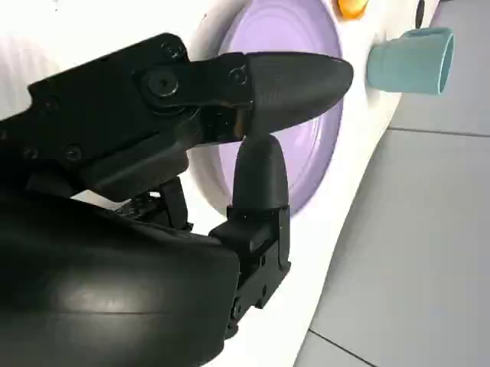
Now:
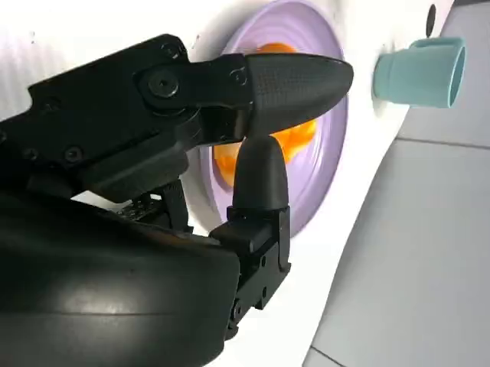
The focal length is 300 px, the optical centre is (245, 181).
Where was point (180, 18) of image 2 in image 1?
[182, 4]
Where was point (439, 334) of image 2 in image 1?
[432, 315]
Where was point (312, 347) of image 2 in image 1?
[310, 330]
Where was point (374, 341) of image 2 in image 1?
[369, 324]
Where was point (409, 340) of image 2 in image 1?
[403, 322]
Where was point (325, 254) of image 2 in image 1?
[322, 241]
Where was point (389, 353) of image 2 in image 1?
[384, 335]
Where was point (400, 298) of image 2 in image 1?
[394, 282]
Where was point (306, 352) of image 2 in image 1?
[304, 338]
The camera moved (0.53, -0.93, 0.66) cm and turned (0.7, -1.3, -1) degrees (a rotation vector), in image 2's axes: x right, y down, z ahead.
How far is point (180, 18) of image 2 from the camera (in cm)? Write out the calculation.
In image 1: (182, 4)
Lens distortion: small
Without the rotation = (182, 4) rotated by (-0.7, 1.3, 1) degrees = (193, 9)
Disparity in x = 193 - 180 = 13 px
Pixels from centre = 193 - 245 = -52 px
Depth = (focal length * move right - pixels from centre * move ahead) / disparity = (300 * 0.53 - (-52) * 0.66) / 13 = (159 - (-34.32)) / 13 = 193.32 / 13 = 14.9 cm
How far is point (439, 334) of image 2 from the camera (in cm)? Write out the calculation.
In image 1: (432, 315)
Lens distortion: small
Without the rotation = (432, 315) rotated by (-0.7, 1.3, 1) degrees = (440, 325)
Disparity in y = 325 - 334 = -9 px, too small to triangulate
Estimated depth ≈ 36.5 cm
